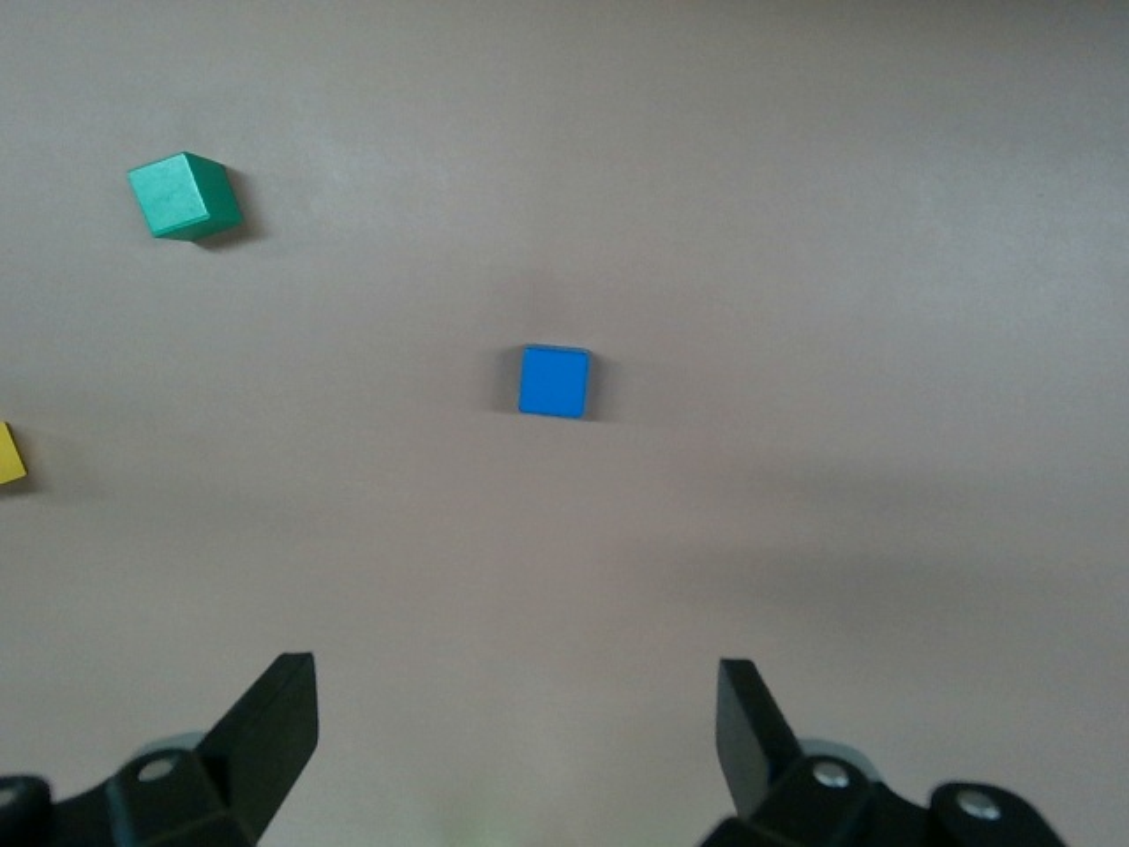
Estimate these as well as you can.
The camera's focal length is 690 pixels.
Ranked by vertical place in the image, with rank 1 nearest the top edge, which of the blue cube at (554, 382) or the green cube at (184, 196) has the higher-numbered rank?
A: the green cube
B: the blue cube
B
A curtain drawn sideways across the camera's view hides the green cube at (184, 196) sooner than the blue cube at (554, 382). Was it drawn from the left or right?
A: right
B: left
B
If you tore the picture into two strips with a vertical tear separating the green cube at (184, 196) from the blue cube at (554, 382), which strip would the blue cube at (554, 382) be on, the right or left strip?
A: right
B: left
A
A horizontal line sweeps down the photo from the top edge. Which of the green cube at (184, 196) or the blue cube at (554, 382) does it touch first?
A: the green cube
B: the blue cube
A
